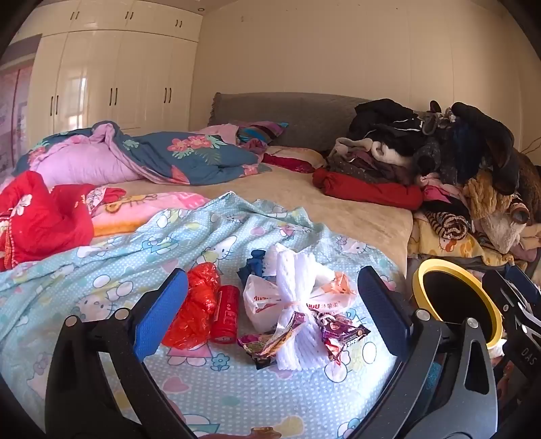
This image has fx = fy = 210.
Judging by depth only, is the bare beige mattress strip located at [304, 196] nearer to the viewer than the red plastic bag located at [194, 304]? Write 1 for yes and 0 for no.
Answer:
0
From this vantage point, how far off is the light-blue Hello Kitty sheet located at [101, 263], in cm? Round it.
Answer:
Somewhere near 29 centimetres.
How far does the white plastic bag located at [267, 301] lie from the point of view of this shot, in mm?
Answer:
Roughly 248 millimetres from the viewpoint.
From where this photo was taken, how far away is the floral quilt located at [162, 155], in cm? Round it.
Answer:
It's about 84 centimetres away.
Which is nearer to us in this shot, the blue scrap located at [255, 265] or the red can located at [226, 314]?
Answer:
the red can
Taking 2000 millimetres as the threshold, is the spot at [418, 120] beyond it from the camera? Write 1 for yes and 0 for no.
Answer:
0
